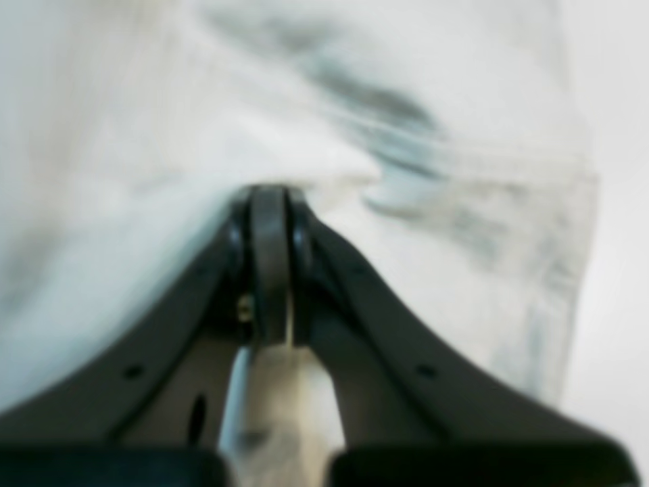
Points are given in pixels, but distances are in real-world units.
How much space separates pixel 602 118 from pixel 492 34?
0.143ft

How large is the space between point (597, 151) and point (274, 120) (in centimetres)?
10.2

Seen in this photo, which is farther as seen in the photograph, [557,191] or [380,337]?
[557,191]

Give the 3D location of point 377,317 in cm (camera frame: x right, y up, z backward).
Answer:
(1.0, -1.4, -7.2)

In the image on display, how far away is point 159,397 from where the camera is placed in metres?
0.052

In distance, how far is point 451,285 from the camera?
0.398 ft

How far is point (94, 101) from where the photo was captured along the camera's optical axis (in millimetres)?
103

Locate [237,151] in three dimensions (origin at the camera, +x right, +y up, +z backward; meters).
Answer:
(-0.027, 0.028, -0.110)

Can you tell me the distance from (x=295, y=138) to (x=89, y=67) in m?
0.065

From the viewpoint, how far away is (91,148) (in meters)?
0.104

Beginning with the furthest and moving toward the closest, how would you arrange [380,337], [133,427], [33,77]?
[33,77], [380,337], [133,427]

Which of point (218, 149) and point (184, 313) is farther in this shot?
point (218, 149)

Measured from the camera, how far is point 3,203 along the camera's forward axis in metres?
0.096

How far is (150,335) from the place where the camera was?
0.207 ft

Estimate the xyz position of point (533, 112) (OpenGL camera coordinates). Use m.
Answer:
(0.064, 0.041, -0.123)

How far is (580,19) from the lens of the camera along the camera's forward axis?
12.5 cm

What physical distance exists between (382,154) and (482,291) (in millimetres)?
53

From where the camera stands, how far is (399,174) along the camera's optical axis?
0.118 metres

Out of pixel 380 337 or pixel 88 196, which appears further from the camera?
pixel 88 196

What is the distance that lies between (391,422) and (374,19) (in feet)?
0.356

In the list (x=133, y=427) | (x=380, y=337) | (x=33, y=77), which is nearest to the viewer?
(x=133, y=427)

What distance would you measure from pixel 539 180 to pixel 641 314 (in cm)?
5.4

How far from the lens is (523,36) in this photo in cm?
12.3
